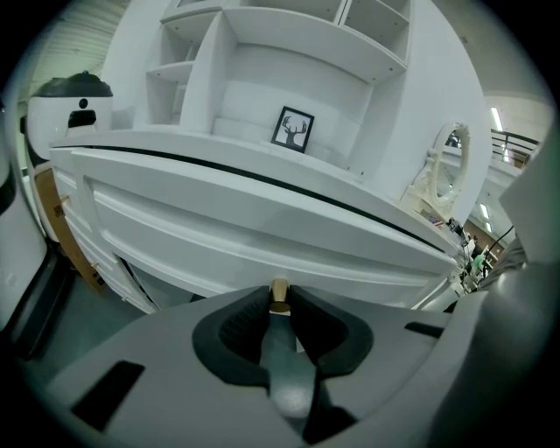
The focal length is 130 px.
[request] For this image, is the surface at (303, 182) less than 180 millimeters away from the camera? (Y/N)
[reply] Y
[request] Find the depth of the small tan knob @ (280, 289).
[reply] 101 millimeters.
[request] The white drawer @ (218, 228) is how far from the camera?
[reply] It's 103 millimeters away.
